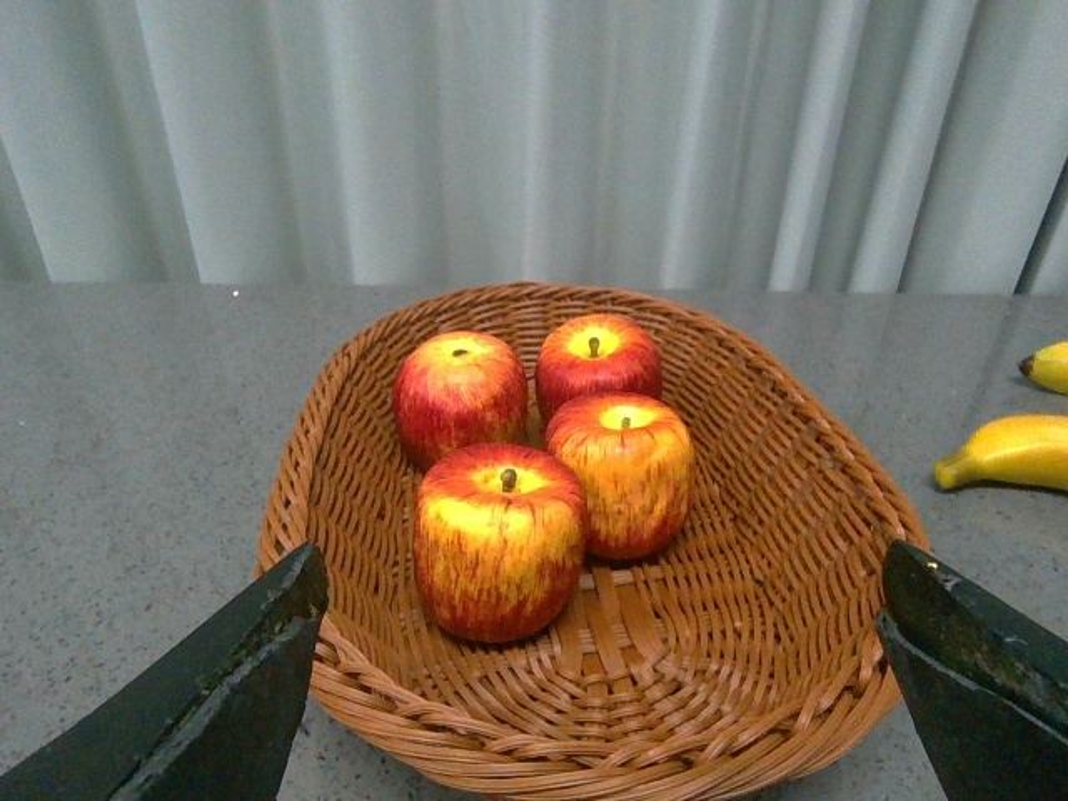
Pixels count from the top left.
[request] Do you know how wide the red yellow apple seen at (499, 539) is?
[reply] Width-wise, the red yellow apple seen at (499, 539) comes in at 6.2 cm.
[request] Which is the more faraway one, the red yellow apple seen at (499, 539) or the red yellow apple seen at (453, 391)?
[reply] Of the red yellow apple seen at (499, 539) and the red yellow apple seen at (453, 391), the one with the larger depth is the red yellow apple seen at (453, 391).
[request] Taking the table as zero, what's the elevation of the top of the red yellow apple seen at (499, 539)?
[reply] Measured up from the table, the highest point of the red yellow apple seen at (499, 539) is at 7.5 cm.
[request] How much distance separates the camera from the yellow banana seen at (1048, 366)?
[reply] The distance between the camera and the yellow banana seen at (1048, 366) comes out to 46.4 cm.
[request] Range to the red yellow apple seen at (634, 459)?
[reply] The depth of the red yellow apple seen at (634, 459) is 27.2 cm.
